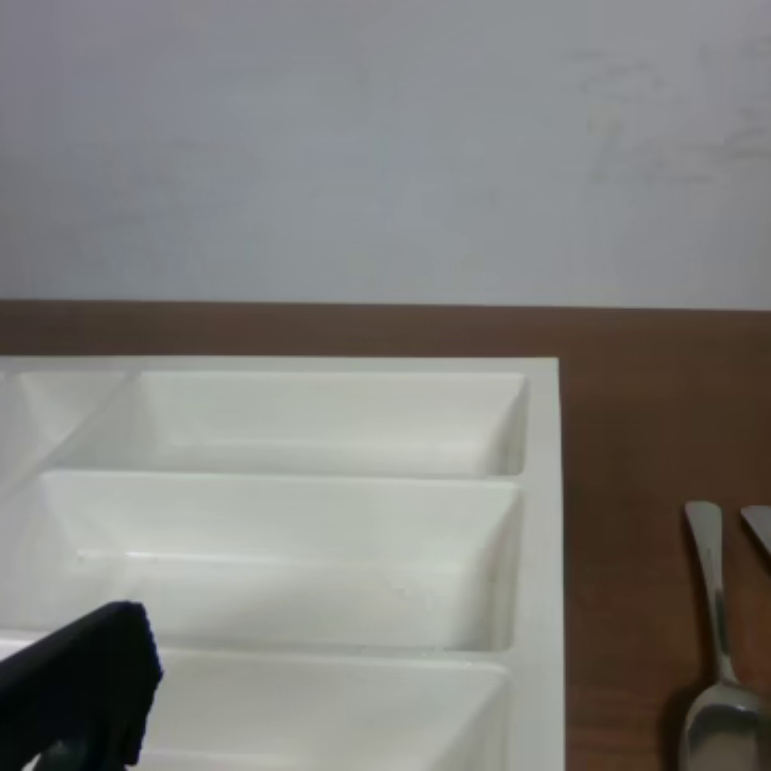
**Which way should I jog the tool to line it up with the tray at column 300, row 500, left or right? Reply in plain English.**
To center on the tray at column 300, row 500, the arm must translate left.

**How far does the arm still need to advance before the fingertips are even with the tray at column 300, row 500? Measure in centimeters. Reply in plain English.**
The gripper's remaining advance to be level with the tray at column 300, row 500 is 20.8 centimeters.

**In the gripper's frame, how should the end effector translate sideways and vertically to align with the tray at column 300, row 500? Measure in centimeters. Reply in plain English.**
The alignment correction needed for the tray at column 300, row 500 in the gripper's own frame is 8.6 centimeters to the left and 11.9 centimeters down.

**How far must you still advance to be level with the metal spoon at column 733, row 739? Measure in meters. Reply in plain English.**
The gripper's remaining advance to be level with the metal spoon at column 733, row 739 is 0.108 meters.

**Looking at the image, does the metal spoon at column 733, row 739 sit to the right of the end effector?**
Yes.

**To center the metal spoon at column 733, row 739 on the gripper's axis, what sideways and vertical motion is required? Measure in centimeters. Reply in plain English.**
The sideways and vertical offset from the gripper's axis to the metal spoon at column 733, row 739 is 9.5 centimeters to the right and 15.7 centimeters down.

